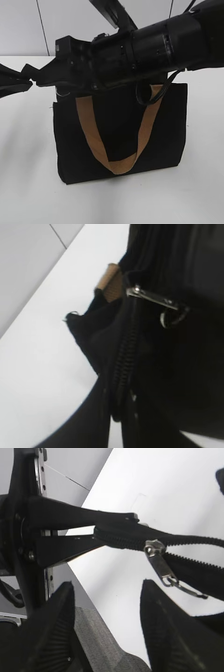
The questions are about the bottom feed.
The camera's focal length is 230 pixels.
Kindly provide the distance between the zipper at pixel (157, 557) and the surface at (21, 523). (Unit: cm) 11.4 centimeters
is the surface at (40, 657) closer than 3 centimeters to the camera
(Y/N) N
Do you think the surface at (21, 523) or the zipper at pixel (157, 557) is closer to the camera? the zipper at pixel (157, 557)
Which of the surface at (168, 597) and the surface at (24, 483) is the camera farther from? the surface at (24, 483)
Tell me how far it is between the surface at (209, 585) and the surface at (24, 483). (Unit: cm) 15.1 centimeters
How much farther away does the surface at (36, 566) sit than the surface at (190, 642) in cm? 12.3 centimeters
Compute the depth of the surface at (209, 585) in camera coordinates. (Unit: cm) 12.0 centimeters
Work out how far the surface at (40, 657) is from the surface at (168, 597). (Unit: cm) 5.7 centimeters
